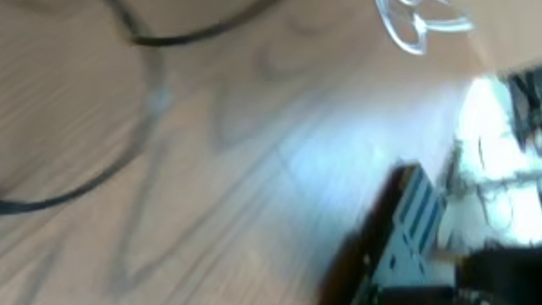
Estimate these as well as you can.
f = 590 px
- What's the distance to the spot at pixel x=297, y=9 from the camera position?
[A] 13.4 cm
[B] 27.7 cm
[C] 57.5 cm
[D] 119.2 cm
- C
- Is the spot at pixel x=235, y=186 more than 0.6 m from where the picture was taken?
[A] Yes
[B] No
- B
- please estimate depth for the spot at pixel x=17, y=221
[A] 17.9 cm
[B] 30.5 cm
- B
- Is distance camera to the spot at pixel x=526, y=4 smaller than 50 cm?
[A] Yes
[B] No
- B
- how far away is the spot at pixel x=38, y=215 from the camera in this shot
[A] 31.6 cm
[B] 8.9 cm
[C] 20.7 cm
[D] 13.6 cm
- A
